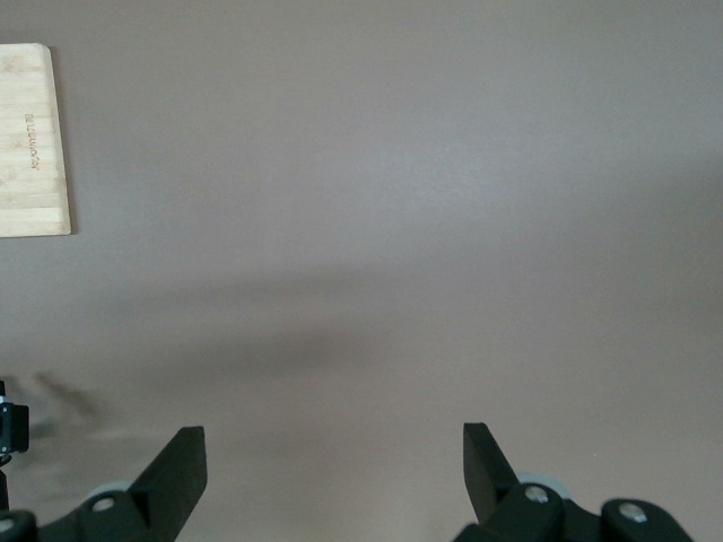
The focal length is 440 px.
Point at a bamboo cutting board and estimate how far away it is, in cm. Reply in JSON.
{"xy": [34, 194], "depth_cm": 56.3}
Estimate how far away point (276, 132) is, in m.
0.562
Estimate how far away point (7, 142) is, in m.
0.554
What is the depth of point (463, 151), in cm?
56.0
